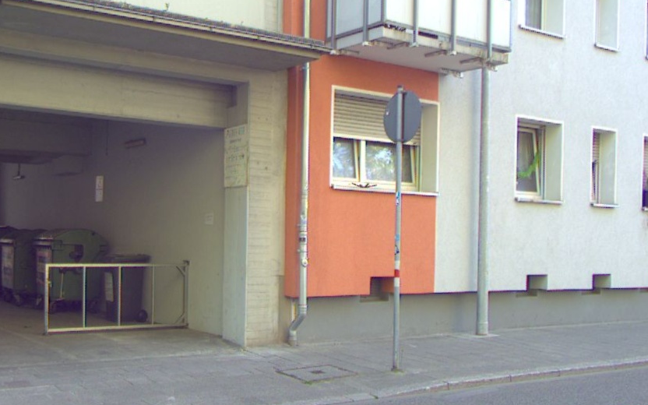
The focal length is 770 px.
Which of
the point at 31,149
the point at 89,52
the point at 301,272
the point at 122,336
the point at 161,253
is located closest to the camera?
the point at 89,52

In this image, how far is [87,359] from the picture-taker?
27.0ft

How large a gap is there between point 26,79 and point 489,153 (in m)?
7.59

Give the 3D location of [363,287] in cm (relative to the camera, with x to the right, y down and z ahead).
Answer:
(52, 118, 1134)

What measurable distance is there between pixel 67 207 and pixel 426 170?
6.98 metres

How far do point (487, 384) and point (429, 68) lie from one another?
5.16 metres

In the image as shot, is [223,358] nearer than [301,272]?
Yes

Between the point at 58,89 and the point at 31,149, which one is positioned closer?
the point at 58,89

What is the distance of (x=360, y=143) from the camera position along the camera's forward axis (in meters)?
11.9

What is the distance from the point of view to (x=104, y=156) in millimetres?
13423

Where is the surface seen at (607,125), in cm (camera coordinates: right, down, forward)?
(500, -134, 1546)

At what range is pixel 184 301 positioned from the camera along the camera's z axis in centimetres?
1133

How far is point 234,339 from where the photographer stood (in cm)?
1000

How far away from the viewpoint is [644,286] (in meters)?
16.6

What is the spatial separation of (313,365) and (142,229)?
470cm

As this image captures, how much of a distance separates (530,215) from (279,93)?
216 inches

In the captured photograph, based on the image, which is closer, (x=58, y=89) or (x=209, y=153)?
(x=58, y=89)

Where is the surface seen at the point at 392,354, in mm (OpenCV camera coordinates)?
(764, 1743, 9400)

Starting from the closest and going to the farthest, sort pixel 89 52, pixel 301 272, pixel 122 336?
pixel 89 52 < pixel 122 336 < pixel 301 272

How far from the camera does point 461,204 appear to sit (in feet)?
41.6

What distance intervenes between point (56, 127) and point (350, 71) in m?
5.79

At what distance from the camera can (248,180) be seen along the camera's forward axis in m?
10.1

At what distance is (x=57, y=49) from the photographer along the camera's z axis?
839 centimetres
